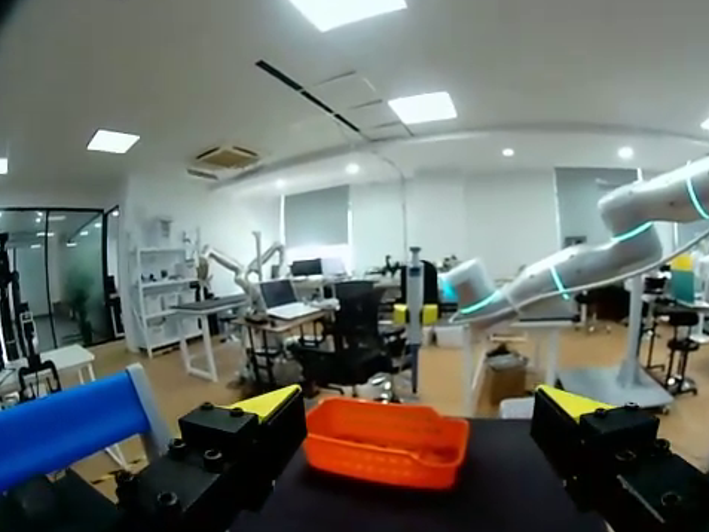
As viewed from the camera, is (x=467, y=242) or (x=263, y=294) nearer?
(x=263, y=294)

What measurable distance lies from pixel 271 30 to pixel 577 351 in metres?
3.972

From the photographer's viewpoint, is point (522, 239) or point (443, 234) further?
point (443, 234)

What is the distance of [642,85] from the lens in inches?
60.62

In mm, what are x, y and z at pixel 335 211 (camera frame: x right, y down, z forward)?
(-388, -1040, 6045)

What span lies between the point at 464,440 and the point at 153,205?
5.084m

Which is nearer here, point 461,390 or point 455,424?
point 455,424

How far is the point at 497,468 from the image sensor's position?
42.0 cm

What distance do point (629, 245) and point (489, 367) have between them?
1836mm

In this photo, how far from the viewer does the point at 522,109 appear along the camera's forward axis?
2663 millimetres

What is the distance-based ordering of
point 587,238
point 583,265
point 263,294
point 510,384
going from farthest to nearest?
1. point 587,238
2. point 263,294
3. point 510,384
4. point 583,265

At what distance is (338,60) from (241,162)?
8.811 ft

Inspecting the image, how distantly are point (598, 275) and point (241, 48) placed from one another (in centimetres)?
236.6

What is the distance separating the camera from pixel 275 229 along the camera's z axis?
21.913ft

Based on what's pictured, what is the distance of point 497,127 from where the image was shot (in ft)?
10.417

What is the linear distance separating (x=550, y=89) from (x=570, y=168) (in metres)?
2.732

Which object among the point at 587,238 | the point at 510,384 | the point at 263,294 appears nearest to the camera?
the point at 510,384

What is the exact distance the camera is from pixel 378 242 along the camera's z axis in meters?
5.668

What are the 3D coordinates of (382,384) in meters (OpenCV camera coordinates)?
(0.213, 0.992, 2.519)

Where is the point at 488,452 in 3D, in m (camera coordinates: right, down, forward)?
(0.233, 0.350, 0.473)

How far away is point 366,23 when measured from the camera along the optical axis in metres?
1.578

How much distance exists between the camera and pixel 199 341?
438.4 centimetres

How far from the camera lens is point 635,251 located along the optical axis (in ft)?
1.355
